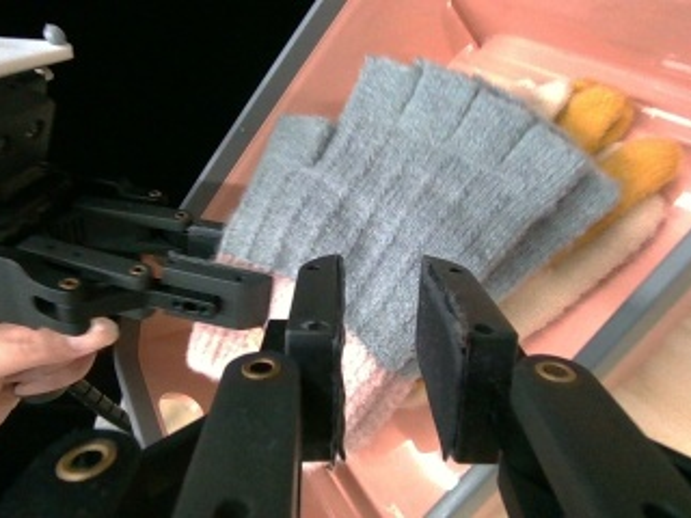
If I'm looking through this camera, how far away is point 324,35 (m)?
0.230m

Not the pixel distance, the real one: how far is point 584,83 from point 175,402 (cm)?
24.2cm

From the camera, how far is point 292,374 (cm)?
6.8cm

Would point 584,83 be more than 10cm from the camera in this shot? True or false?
true

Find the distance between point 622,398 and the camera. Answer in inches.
7.0in

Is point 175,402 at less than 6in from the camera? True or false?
false

